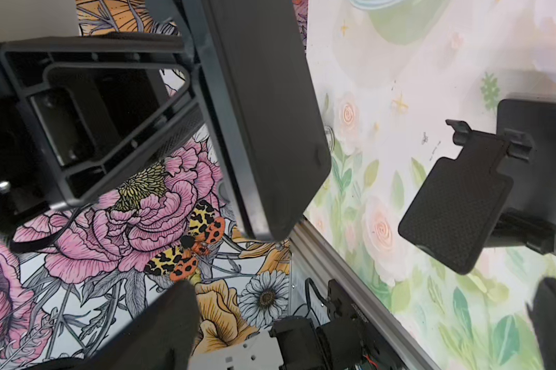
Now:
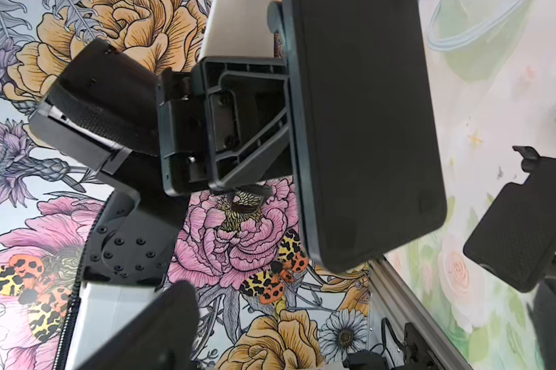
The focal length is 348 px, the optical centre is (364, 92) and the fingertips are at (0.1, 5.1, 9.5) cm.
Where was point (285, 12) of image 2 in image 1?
[188, 4]
